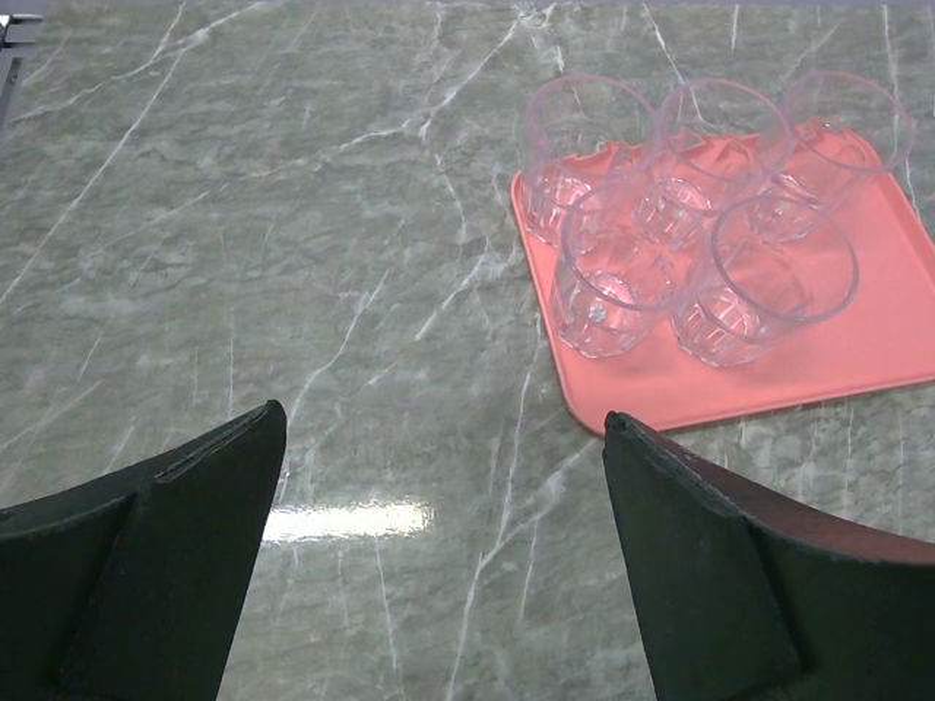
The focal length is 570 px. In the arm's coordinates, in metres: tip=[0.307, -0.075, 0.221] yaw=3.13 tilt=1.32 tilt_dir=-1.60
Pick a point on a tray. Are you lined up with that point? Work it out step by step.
Tray: at (874, 346)
Spot straight below the gripper: (431, 534)
Offset right in the image ~ 0.308 m
Offset up in the image ~ 0.131 m
Image right, in the arm's axes = (cos(yaw), sin(yaw)) = (cos(3.13), sin(3.13)) = (-1.000, 0.012)
Image up, in the arm's axes = (-sin(yaw), cos(yaw)) = (-0.012, -1.000)
Move = offset right * image right + offset up * image up = 0.308 * (-1.000, 0.012) + 0.131 * (-0.012, -1.000) = (-0.310, -0.127) m
Goal = tip + move = (0.307, -0.075) + (-0.310, -0.127) = (-0.003, -0.202) m
Length of the move = sqrt((-0.310)**2 + (-0.127)**2) = 0.335 m
Lined up (within 0.02 m)? 0.335 >= 0.02, so no
